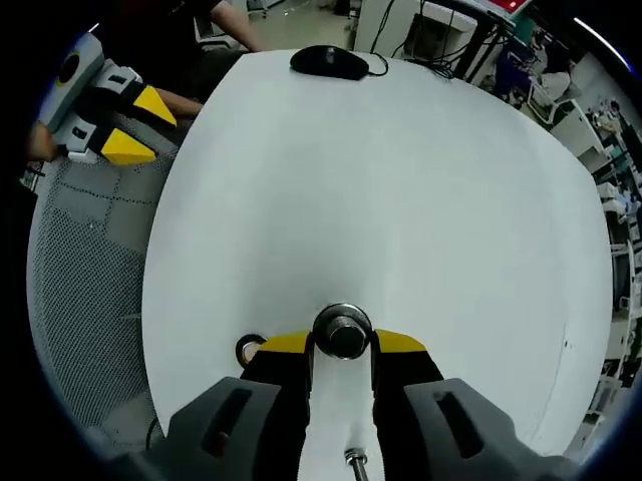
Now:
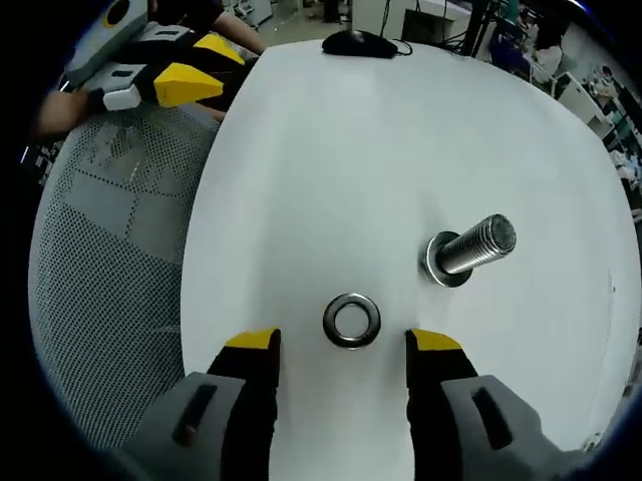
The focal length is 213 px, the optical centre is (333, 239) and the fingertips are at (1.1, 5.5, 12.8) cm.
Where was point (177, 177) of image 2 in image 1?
[145, 187]
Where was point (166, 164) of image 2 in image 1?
[134, 177]
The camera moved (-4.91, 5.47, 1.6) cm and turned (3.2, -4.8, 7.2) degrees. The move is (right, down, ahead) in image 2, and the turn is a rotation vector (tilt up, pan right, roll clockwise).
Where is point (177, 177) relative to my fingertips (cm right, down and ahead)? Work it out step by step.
In image 1: (145, 187)
Lens distortion: too large to triangulate
Estimated depth ~ 16.3 cm
Right of the camera ~ -15.7 cm
Down from the camera ~ -6.2 cm
From the fingertips = (right, down, depth) - fingertips = (-15.7, -6.2, 16.3) - (1.1, 5.5, 12.8) = (-16.8, -11.7, 3.5) cm
Is that point where the fingertips would close? no
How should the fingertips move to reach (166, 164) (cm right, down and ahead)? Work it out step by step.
In image 1: (134, 177)
Lens distortion: too large to triangulate
Estimated depth ~ 15.0 cm
Right of the camera ~ -16.5 cm
Down from the camera ~ -7.3 cm
From the fingertips = (right, down, depth) - fingertips = (-16.5, -7.3, 15.0) - (1.1, 5.5, 12.8) = (-17.6, -12.8, 2.2) cm
Is that point where the fingertips would close? no
